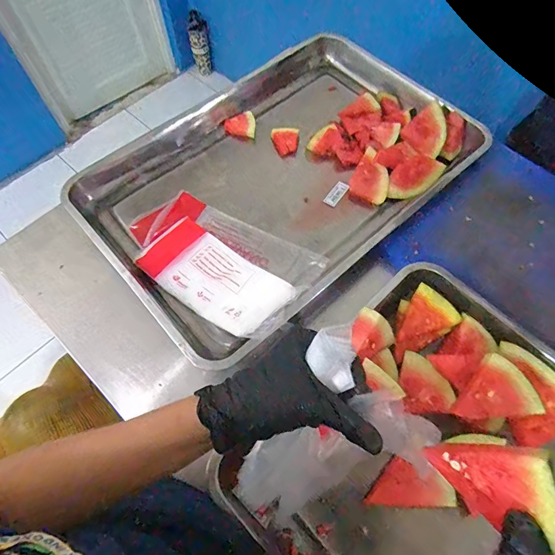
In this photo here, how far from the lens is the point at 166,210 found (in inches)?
24.56

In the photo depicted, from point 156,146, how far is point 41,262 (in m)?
0.26

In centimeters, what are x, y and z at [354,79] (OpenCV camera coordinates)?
(14.7, -37.6, 75.0)

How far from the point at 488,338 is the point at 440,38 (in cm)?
59.8

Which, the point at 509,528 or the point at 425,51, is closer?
the point at 509,528

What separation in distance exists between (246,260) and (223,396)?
0.981 ft

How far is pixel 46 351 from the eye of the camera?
1.44 m

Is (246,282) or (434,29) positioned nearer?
(246,282)

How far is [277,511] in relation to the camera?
414 mm

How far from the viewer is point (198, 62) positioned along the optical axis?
0.65m

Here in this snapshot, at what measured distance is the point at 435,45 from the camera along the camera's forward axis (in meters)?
0.76

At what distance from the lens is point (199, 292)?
550 mm

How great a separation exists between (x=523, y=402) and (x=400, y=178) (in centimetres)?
36.0

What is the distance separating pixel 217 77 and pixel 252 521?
0.66m

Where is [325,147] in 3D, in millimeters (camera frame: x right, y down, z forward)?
(85, -227, 691)

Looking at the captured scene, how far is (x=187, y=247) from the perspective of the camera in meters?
0.59

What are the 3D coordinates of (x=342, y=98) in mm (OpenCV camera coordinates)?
(123, -338, 746)

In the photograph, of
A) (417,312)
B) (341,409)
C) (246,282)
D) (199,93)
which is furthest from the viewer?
(199,93)

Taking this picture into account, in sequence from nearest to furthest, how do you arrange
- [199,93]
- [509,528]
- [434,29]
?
[509,528] < [199,93] < [434,29]

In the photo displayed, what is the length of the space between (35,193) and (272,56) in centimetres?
131.3

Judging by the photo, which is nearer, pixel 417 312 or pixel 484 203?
pixel 417 312

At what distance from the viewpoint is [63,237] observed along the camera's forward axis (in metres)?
0.62

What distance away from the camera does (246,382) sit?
0.31 meters
